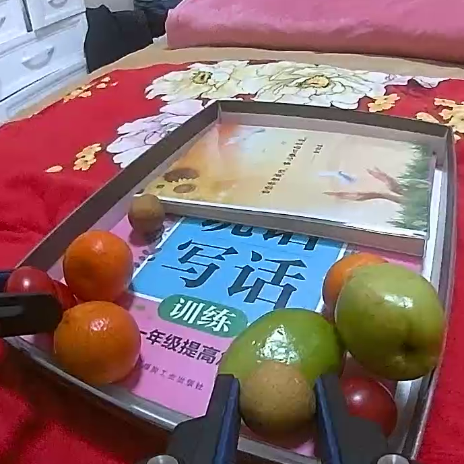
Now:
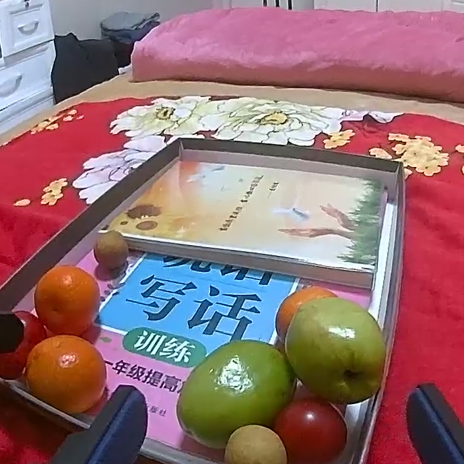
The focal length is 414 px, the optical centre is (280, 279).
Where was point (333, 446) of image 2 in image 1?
[382, 426]
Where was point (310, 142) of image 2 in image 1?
[353, 105]
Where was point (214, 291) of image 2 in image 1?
[256, 257]
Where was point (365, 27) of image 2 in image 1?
out of view
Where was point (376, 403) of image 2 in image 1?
[432, 380]
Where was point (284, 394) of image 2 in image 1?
[332, 368]
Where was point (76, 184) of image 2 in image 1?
[110, 148]
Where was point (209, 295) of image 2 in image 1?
[250, 261]
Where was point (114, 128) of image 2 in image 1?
[150, 94]
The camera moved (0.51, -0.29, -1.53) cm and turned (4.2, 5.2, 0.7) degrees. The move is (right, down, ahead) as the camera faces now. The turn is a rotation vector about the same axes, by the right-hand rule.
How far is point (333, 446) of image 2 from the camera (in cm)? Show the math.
Same point in image 1: (382, 426)
Lens distortion: too large to triangulate
Depth ≈ 14.9 cm
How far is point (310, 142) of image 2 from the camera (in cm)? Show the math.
Same point in image 1: (353, 105)
Lens distortion: too large to triangulate
Depth ≈ 43.2 cm
